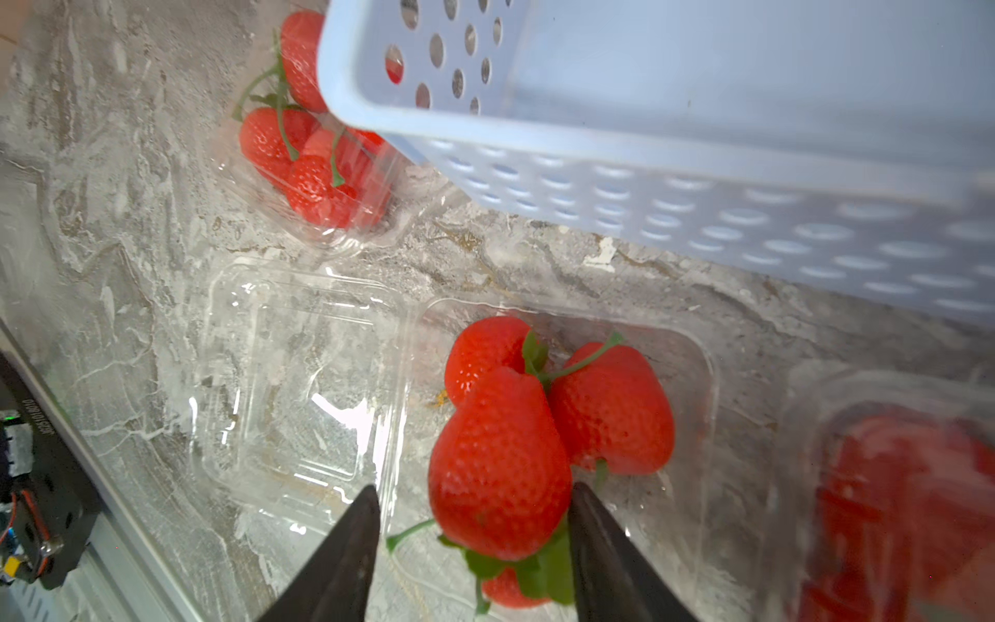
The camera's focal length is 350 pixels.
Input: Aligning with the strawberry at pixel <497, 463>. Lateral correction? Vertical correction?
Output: right: 0.4 cm, then up: 1.6 cm
